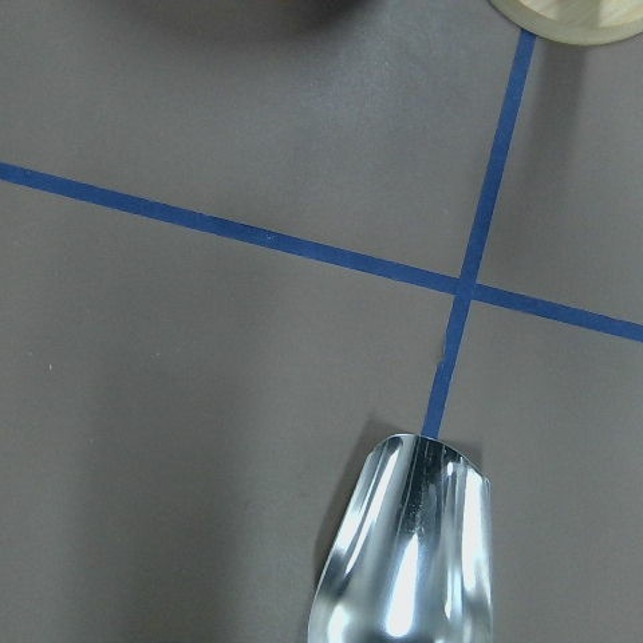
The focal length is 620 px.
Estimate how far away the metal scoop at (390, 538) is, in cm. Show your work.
Real span ≈ 8.7 cm
Endpoints: (334, 538), (490, 538)
Span in the image = 490 − 334 = 156 px
Distance from the camera = focal length × real span ÷ span in the image = 620 × 8.7 ÷ 156 = 34.6 cm
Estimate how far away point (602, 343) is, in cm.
36.4
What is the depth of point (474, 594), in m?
0.335
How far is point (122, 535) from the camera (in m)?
0.349
